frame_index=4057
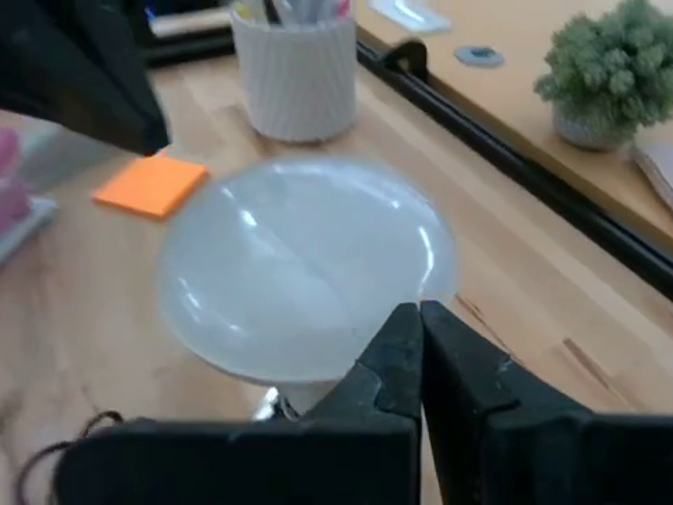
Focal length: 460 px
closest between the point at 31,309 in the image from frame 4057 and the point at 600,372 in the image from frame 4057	The point at 600,372 in the image from frame 4057
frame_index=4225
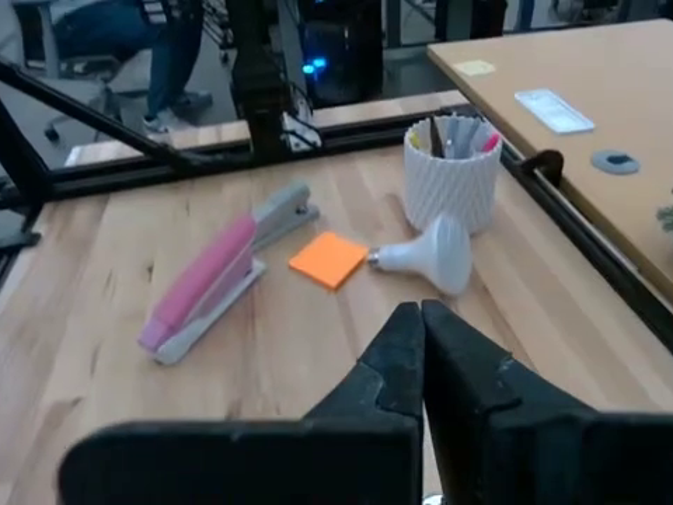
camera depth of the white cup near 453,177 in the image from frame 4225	52.3 centimetres
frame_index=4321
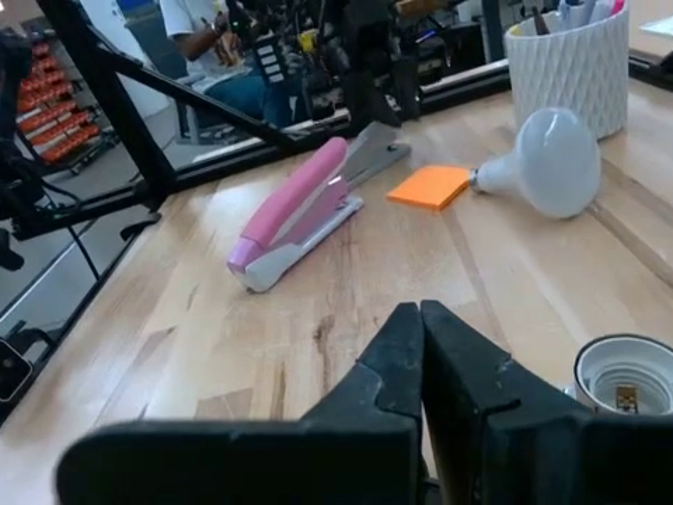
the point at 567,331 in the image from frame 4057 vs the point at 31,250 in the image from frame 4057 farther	The point at 31,250 in the image from frame 4057
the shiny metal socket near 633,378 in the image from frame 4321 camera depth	17.0 centimetres
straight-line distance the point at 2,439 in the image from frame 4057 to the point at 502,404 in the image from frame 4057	32.2 centimetres
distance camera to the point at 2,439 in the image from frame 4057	28.2 centimetres
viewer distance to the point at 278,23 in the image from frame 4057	46.3 centimetres
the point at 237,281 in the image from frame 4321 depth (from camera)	46.8 centimetres
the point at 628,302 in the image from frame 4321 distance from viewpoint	27.9 centimetres
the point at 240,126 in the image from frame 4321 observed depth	73.3 centimetres
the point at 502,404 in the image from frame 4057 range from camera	5.9 centimetres
